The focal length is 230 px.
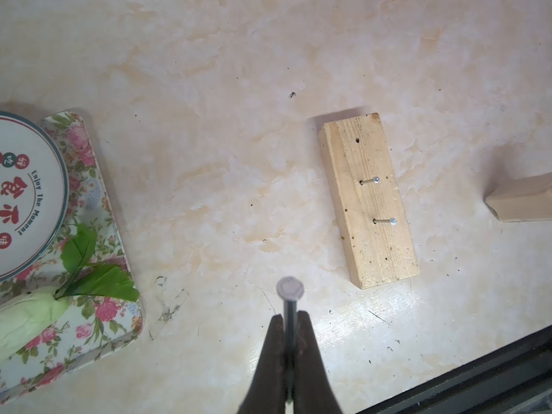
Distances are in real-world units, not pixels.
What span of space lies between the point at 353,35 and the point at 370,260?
327 millimetres

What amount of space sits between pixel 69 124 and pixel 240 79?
0.241 metres

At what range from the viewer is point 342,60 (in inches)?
13.76

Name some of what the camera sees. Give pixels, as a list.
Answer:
- grey nail (289,289)

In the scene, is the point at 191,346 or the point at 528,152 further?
the point at 528,152

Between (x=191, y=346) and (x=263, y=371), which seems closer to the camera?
(x=263, y=371)

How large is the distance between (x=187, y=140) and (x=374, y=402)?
1.348 ft

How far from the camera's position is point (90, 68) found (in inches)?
13.38

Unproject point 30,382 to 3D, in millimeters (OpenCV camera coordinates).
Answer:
(-286, 191, 290)

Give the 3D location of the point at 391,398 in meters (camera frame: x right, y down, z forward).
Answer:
(0.150, 0.231, 0.300)

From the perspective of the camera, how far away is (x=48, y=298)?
10.85 inches

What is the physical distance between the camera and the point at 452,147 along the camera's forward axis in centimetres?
33.7

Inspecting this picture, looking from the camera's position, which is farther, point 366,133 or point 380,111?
point 380,111

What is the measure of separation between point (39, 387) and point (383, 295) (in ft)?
1.392

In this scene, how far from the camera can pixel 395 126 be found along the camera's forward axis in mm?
340

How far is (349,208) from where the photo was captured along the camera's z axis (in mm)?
286

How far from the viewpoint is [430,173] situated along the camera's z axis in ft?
1.091

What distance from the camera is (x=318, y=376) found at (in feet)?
0.209
